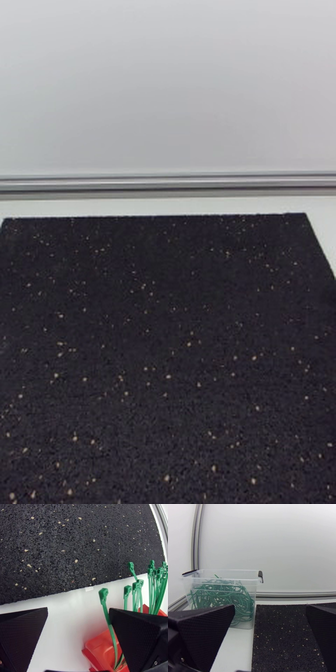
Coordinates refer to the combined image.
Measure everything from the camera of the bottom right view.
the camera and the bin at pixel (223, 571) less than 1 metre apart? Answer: yes
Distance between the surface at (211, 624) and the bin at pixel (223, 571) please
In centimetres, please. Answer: 42.8 centimetres
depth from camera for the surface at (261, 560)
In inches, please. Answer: 23.7 inches
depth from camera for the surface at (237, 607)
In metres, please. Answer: 0.339 metres
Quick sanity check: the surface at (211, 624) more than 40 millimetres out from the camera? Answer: yes
